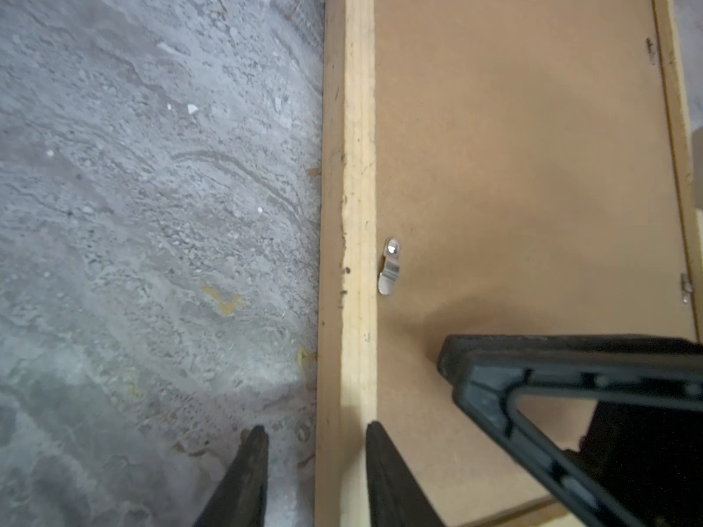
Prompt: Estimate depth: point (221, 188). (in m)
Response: Around 0.106 m.

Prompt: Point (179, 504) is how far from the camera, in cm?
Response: Around 8.6 cm.

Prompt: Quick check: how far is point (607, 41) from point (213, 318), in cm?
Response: Around 33.4 cm.

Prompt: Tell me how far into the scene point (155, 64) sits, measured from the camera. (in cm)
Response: Around 10.0 cm.

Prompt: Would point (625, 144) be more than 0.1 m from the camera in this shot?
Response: Yes.

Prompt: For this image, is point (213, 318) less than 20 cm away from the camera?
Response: Yes.

